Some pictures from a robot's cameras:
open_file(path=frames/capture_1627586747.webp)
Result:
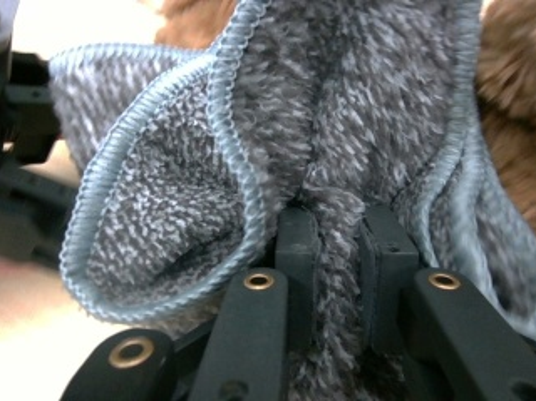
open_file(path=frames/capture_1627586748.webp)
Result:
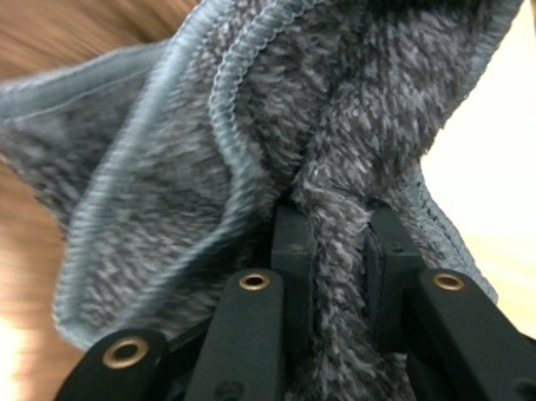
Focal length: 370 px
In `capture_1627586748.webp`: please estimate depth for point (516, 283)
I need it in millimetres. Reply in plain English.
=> Point (516, 283) is at a depth of 160 millimetres.
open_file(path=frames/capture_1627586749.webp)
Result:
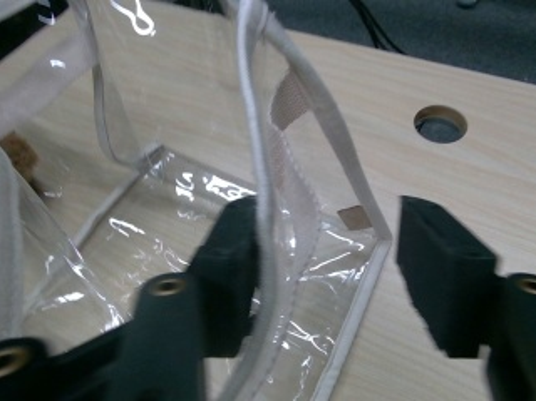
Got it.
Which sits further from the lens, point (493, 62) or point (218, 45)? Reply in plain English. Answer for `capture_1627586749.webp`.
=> From the camera's viewpoint, the farther of point (218, 45) and point (493, 62) is point (493, 62).
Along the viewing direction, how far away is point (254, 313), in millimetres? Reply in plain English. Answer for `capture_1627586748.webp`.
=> Measured from the camera, point (254, 313) is 62 millimetres away.
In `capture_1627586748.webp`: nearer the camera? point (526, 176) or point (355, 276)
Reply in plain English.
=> Looking at point (526, 176) and point (355, 276), what sits nearer the lens is point (355, 276).
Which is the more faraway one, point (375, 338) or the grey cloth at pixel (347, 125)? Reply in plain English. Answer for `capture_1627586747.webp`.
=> Of point (375, 338) and the grey cloth at pixel (347, 125), the one with the larger depth is the grey cloth at pixel (347, 125).
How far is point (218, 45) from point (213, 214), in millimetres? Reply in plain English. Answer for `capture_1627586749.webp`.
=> In the real scene, point (218, 45) and point (213, 214) are separated by 243 millimetres, point to point.
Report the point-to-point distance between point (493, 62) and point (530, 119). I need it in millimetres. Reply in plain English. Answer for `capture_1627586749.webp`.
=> From point (493, 62) to point (530, 119) it is 1132 millimetres.
